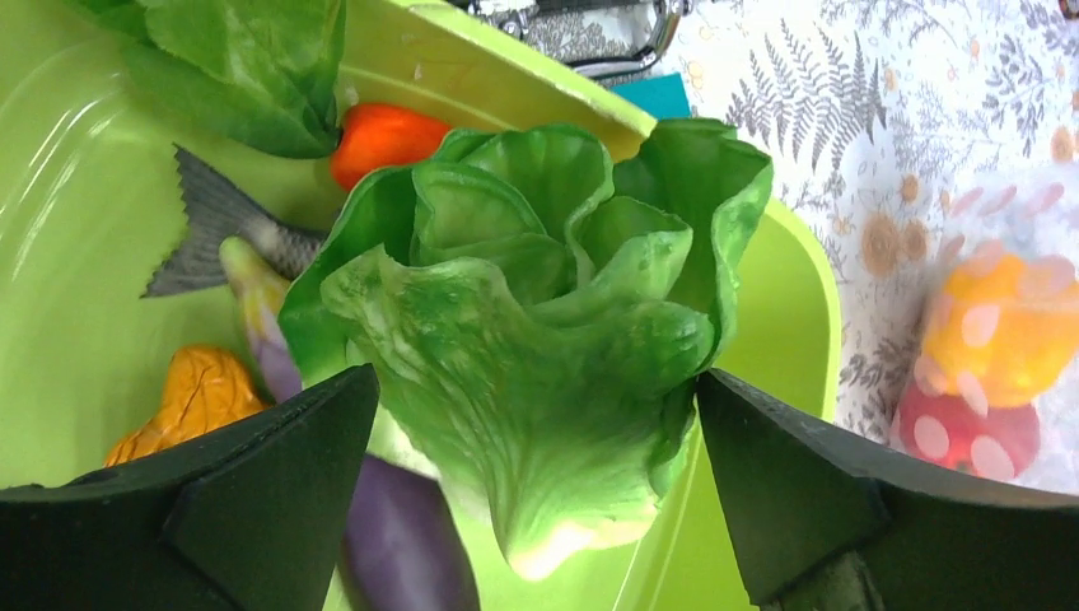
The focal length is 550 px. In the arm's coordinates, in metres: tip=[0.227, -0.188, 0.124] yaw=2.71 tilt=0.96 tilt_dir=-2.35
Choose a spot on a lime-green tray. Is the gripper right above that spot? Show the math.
Lime-green tray: at (92, 217)
Spot straight below the gripper: (534, 380)
Offset right in the picture ≈ -0.124 m
Offset up in the picture ≈ 0.053 m
Picture right, in the arm's axes = (cos(yaw), sin(yaw)) = (cos(2.71), sin(2.71)) = (-0.908, 0.418)
Picture up, in the arm's axes = (-sin(yaw), cos(yaw)) = (-0.418, -0.908)
Move = offset right × picture right + offset up × picture up = -0.124 × (-0.908, 0.418) + 0.053 × (-0.418, -0.908) = (0.090, -0.100) m
Goal = tip + move = (0.227, -0.188) + (0.090, -0.100) = (0.317, -0.288) m
Length of the move = √(0.090² + (-0.100)²) = 0.135 m
Lined up (within 0.02 m)? 0.135 ≥ 0.02, so no
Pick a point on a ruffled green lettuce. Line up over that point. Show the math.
Ruffled green lettuce: at (522, 276)
Spot straight below the gripper: (534, 380)
Offset right in the picture ≈ -0.008 m
Offset up in the picture ≈ 0.028 m
Picture right, in the arm's axes = (cos(yaw), sin(yaw)) = (cos(2.71), sin(2.71)) = (-0.908, 0.418)
Picture up, in the arm's axes = (-sin(yaw), cos(yaw)) = (-0.418, -0.908)
Move = offset right × picture right + offset up × picture up = -0.008 × (-0.908, 0.418) + 0.028 × (-0.418, -0.908) = (-0.004, -0.029) m
Goal = tip + move = (0.227, -0.188) + (-0.004, -0.029) = (0.223, -0.217) m
Length of the move = √((-0.004)² + (-0.029)²) = 0.029 m
Lined up before moving (within 0.02 m)? 0.029 ≥ 0.02, so no
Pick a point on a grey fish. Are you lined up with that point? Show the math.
Grey fish: at (227, 215)
Spot straight below the gripper: (534, 380)
Offset right in the picture ≈ -0.081 m
Offset up in the picture ≈ 0.056 m
Picture right, in the arm's axes = (cos(yaw), sin(yaw)) = (cos(2.71), sin(2.71)) = (-0.908, 0.418)
Picture up, in the arm's axes = (-sin(yaw), cos(yaw)) = (-0.418, -0.908)
Move = offset right × picture right + offset up × picture up = -0.081 × (-0.908, 0.418) + 0.056 × (-0.418, -0.908) = (0.050, -0.085) m
Goal = tip + move = (0.227, -0.188) + (0.050, -0.085) = (0.277, -0.273) m
Length of the move = √(0.050² + (-0.085)²) = 0.099 m
Lined up (within 0.02 m)? 0.099 ≥ 0.02, so no
